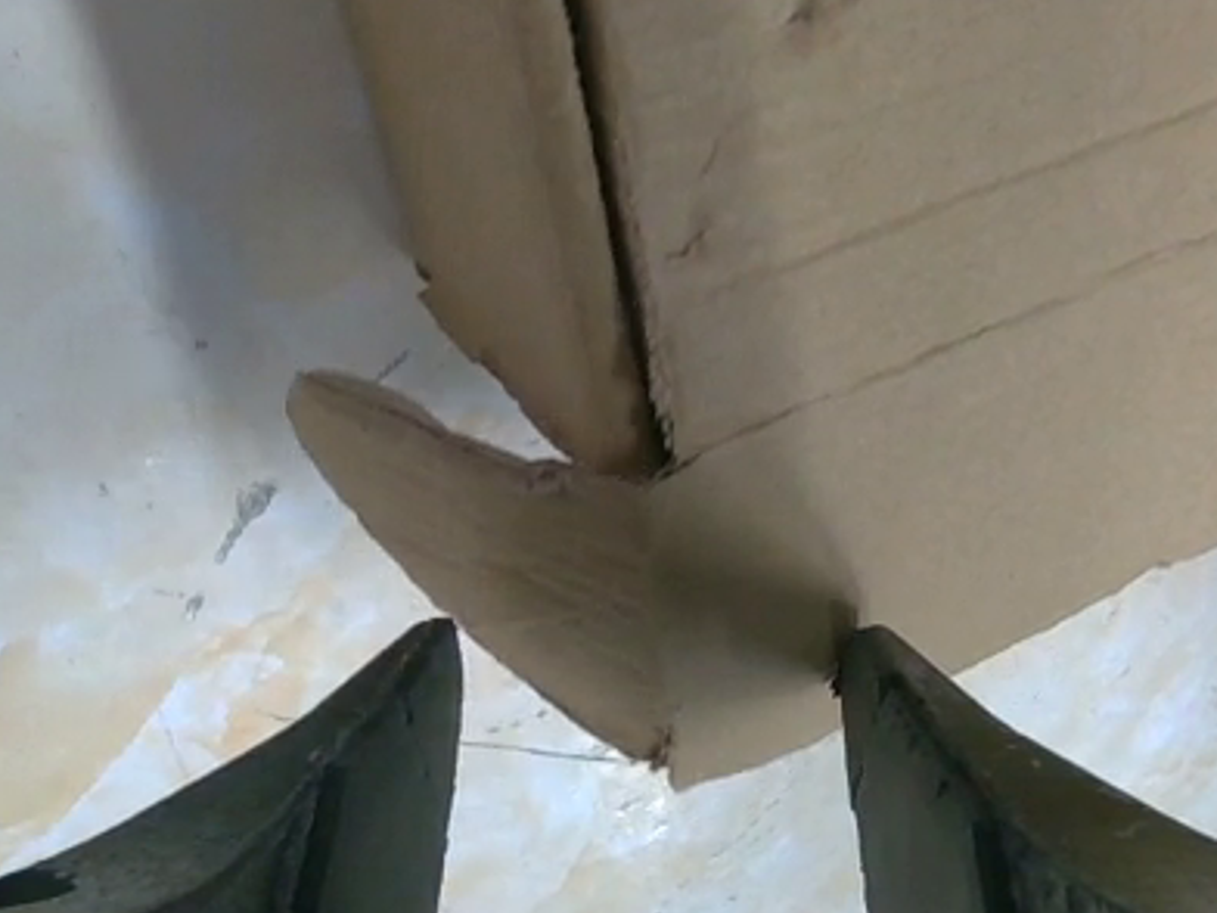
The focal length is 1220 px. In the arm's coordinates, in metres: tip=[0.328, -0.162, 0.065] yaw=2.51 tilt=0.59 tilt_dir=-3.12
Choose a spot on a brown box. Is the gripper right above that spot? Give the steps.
Brown box: at (1060, 156)
Going straight down, the gripper lands at: (666, 658)
Offset right in the picture ≈ 0.039 m
Offset up in the picture ≈ 0.059 m
Picture right, in the arm's axes = (cos(yaw), sin(yaw)) = (cos(2.51), sin(2.51)) = (-0.807, 0.590)
Picture up, in the arm's axes = (-sin(yaw), cos(yaw)) = (-0.590, -0.807)
Move = offset right * picture right + offset up * picture up = 0.039 * (-0.807, 0.590) + 0.059 * (-0.590, -0.807) = (-0.066, -0.025) m
Goal = tip + move = (0.328, -0.162) + (-0.066, -0.025) = (0.262, -0.187) m
Length of the move = sqrt((-0.066)^2 + (-0.025)^2) = 0.071 m
Lined up (within 0.02 m)? 0.071 >= 0.02, so no
